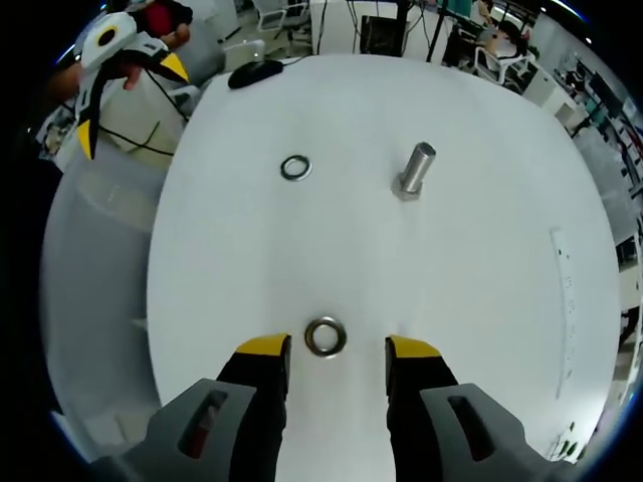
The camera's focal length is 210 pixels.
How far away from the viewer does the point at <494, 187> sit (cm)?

It's roughly 21.2 cm from the lens.

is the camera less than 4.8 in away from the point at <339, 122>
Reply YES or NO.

NO

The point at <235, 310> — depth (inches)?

It's 6.9 in away.

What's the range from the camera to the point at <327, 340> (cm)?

The camera is 16.7 cm from the point at <327, 340>.

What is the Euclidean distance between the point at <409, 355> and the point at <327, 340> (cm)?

About 10.0 cm apart.

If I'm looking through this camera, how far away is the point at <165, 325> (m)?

Roughly 0.169 m from the viewpoint.

